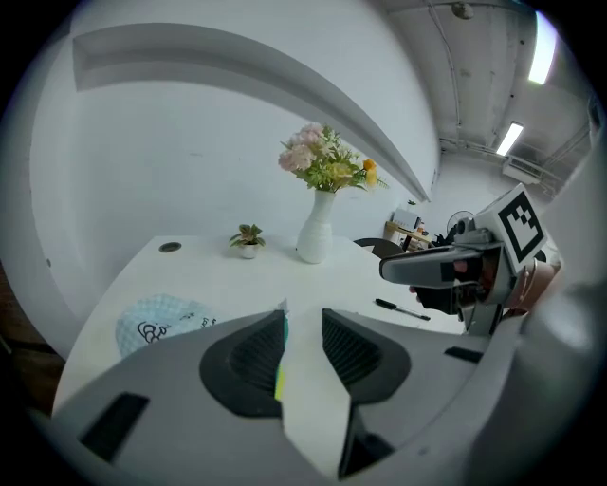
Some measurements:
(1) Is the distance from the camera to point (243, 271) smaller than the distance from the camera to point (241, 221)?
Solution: yes
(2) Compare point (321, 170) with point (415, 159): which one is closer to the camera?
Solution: Point (321, 170), I think.
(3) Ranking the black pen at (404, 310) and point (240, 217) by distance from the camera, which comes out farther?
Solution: That's point (240, 217).
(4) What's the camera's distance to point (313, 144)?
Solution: Maybe 23.2 centimetres.
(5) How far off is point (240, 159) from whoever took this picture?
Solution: I'd estimate 50.4 centimetres.
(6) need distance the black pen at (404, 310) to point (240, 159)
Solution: Straight line: 72.9 centimetres.
